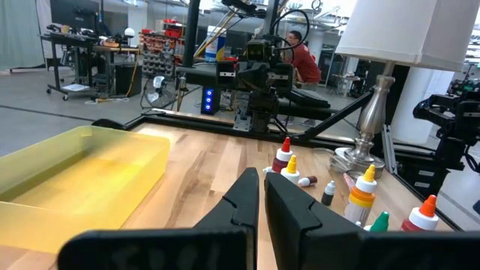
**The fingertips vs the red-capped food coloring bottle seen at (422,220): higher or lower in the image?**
higher

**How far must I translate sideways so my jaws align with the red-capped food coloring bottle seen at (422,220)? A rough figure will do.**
21 cm right

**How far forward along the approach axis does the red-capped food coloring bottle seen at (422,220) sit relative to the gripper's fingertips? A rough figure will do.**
about 15 cm

